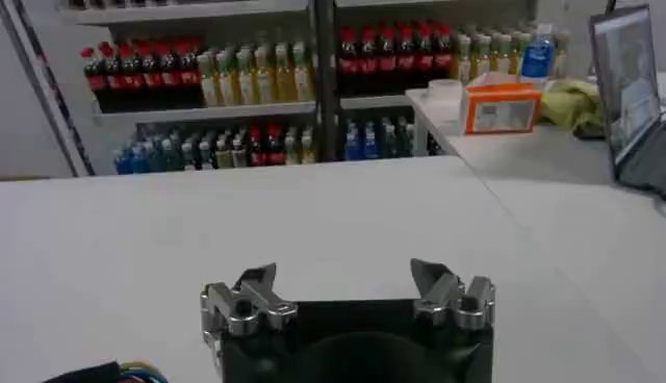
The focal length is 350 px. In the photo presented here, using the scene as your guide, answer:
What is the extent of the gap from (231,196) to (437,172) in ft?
1.165

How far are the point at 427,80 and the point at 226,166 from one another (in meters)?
0.887

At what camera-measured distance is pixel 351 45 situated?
1265 mm

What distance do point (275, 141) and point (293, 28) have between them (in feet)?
1.725

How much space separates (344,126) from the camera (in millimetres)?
1475

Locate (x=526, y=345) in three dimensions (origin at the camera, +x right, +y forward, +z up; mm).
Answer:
(166, 301, -129)

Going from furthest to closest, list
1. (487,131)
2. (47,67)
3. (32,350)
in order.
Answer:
1. (47,67)
2. (487,131)
3. (32,350)

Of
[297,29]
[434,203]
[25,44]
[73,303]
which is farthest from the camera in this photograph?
[25,44]

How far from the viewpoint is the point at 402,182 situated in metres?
0.577

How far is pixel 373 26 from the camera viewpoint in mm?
1395

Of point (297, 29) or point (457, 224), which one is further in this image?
point (297, 29)

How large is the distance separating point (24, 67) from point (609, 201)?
2577 mm

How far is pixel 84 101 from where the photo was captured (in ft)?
5.682

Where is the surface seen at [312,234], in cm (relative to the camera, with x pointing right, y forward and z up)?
(-3.3, 46.0, -4.9)

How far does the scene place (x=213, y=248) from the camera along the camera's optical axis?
44.5cm

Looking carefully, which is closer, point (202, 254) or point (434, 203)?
point (202, 254)

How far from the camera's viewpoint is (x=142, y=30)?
1.476m

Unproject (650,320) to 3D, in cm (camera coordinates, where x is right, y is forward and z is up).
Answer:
(29.1, 31.7, -11.3)

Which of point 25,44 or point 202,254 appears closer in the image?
point 202,254

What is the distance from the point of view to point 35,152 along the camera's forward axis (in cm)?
207.5

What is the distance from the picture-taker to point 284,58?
4.267 ft

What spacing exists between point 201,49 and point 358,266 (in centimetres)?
129.4

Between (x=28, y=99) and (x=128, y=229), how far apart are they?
6.942 feet
